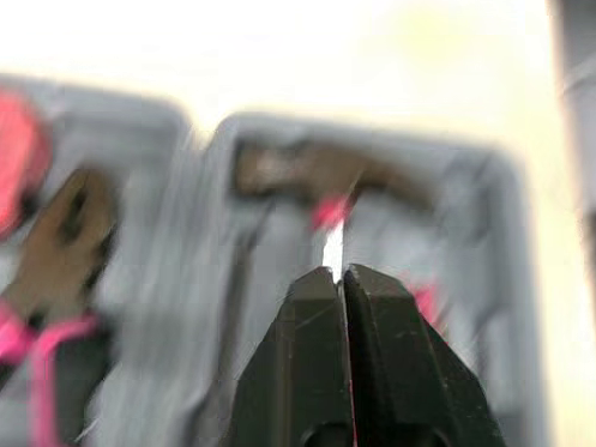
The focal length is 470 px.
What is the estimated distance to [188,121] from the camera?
181mm

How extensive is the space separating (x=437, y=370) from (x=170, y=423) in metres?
0.10

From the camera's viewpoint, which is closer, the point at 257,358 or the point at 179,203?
the point at 257,358

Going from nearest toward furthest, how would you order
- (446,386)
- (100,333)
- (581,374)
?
(446,386)
(100,333)
(581,374)

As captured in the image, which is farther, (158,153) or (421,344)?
(158,153)

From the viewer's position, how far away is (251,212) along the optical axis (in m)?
0.17

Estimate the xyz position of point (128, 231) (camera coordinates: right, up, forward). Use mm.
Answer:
(-58, -3, 162)

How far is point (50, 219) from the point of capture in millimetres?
159

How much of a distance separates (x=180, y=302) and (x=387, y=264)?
7.2 cm

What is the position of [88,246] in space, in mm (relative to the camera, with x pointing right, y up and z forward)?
(-70, -8, 156)

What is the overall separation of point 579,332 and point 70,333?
0.587 feet

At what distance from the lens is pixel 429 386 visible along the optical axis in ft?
0.20

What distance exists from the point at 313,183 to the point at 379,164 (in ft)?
0.09

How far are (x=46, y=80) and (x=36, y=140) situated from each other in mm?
26

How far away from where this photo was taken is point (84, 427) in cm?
13.4

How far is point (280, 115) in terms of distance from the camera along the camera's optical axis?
18.5cm

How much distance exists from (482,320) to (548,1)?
0.672 ft

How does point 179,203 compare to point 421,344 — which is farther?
point 179,203

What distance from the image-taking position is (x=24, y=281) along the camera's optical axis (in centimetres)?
14.9

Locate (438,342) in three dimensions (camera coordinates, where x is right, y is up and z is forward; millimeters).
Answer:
(20, -17, 68)

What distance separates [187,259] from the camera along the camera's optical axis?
0.16 metres

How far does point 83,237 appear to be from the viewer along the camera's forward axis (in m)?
0.16

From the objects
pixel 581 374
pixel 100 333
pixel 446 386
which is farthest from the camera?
pixel 581 374
